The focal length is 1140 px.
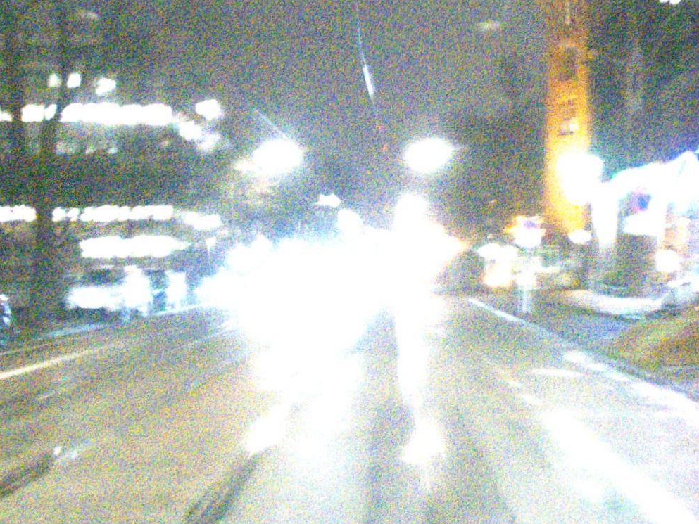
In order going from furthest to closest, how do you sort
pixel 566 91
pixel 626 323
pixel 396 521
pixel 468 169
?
pixel 566 91 > pixel 468 169 > pixel 626 323 > pixel 396 521

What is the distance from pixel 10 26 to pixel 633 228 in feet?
52.1

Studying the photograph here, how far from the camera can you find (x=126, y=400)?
1441 centimetres

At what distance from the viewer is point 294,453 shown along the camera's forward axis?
1007 centimetres

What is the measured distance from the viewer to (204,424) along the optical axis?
12061mm

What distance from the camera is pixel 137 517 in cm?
747

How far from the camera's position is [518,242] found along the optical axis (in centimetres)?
4005

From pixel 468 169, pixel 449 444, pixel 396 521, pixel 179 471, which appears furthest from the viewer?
pixel 468 169

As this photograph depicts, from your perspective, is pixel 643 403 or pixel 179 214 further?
pixel 179 214

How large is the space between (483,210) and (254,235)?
34.3m

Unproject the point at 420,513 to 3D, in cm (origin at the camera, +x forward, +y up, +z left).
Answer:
(754, -160, -47)

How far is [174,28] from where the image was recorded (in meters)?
31.6

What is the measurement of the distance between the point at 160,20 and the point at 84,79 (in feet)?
9.25

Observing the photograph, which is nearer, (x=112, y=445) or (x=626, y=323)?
(x=112, y=445)

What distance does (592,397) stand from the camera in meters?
14.9

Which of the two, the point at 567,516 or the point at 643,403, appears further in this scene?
the point at 643,403

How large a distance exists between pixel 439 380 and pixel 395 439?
6308 millimetres

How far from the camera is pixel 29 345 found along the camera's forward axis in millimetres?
26794

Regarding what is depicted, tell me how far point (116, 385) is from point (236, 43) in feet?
58.3

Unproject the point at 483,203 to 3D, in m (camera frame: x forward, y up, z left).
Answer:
(40.10, 1.98, -4.74)

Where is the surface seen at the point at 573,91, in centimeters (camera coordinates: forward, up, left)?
(7543, 1091, -1502)

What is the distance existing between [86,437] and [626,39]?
1475 centimetres

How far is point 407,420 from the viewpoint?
39.1 feet
